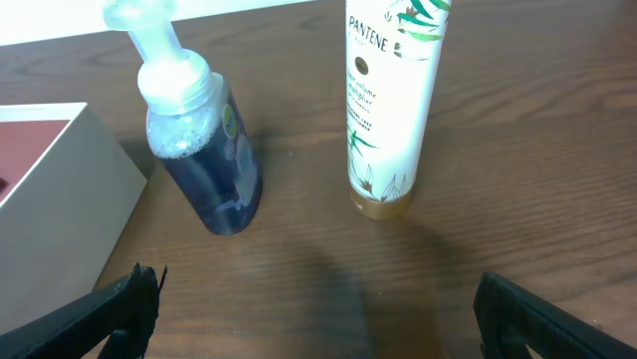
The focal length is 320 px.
If y increases upward from the bottom of the image, is the y of the foam pump bottle at pixel (195, 131) minus the y of the white Pantene tube positive or negative?
negative
Excluding the object nearer the right edge of the view, which one remains, the foam pump bottle at pixel (195, 131) or the white Pantene tube?
the foam pump bottle
Quick one: tapping the foam pump bottle at pixel (195, 131) to move it nearer the white Pantene tube. right or left side, as seen in the image?
left
